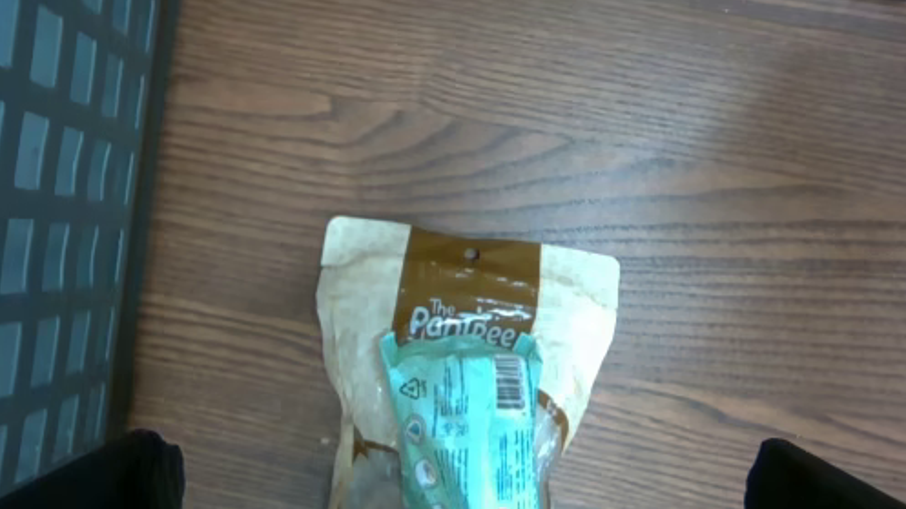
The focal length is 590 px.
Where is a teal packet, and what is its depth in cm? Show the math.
Pixel: (462, 380)
Opposite edges: (401, 460), (534, 457)
Apparent size = sqrt((534 - 401)^2 + (460 - 457)^2) = 133 px
True size ≈ 6.0 cm
Depth = focal length * true size / apparent size = 590 * 6.0 / 133 = 26.6 cm
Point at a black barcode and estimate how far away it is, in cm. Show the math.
Pixel: (511, 363)
Opposite edges: (509, 354), (511, 409)
Apparent size = sqrt((511 - 509)^2 + (409 - 354)^2) = 55 px
True size ≈ 2.5 cm
Depth = focal length * true size / apparent size = 590 * 2.5 / 55 = 26.8 cm
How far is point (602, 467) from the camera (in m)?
0.313
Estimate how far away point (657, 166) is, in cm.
31.5
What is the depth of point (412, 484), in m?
0.249
